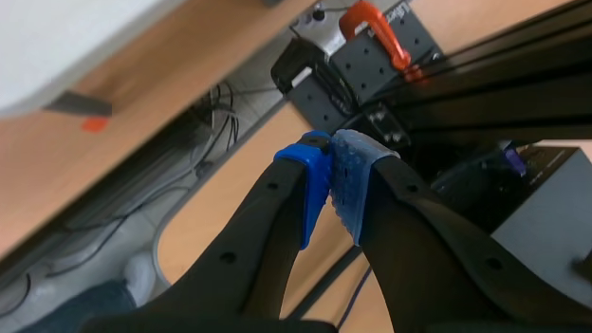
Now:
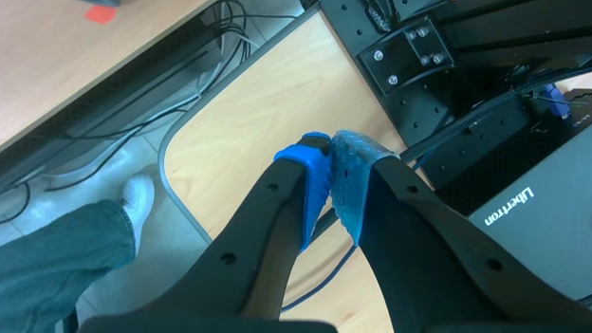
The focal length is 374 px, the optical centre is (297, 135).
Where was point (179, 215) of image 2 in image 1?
hidden
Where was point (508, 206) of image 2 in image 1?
hidden
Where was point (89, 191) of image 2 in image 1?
[91, 271]
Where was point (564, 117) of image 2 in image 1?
[523, 174]
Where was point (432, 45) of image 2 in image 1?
[389, 126]
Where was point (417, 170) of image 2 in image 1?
hidden
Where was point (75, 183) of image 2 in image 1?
[76, 266]
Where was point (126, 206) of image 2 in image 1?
[129, 285]
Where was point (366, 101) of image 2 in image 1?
hidden
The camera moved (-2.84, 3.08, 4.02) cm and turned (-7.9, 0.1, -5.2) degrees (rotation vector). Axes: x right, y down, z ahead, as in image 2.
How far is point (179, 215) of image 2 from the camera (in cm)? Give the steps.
Match in image 1: hidden, so can't triangulate
Estimated depth ≈ 108.9 cm
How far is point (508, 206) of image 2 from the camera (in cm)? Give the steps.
Match in image 1: hidden, so can't triangulate
Estimated depth ≈ 37.4 cm
